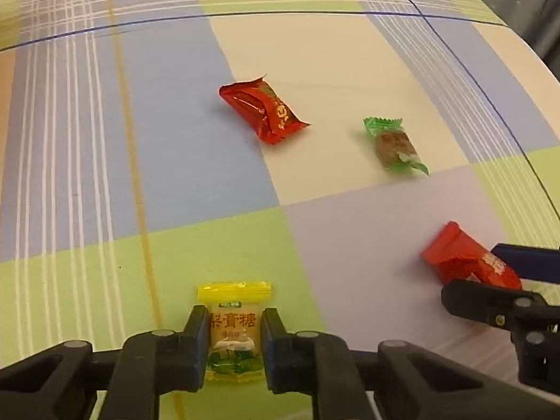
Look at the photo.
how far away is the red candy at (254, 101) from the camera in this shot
0.219 m
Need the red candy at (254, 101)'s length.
0.044 m
